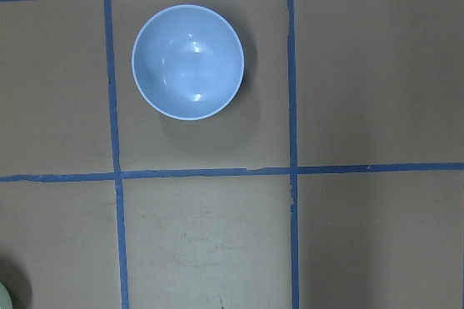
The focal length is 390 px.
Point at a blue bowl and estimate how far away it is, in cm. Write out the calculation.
Pixel: (187, 57)
Edges: (132, 62), (243, 62)
Apparent size = 243 - 132 = 111 px
Real size ≈ 13.5 cm
Depth = focal length * real size / apparent size = 390 * 13.5 / 111 = 47.4 cm
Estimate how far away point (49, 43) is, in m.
0.516
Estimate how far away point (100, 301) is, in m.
0.550
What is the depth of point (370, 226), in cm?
53.7
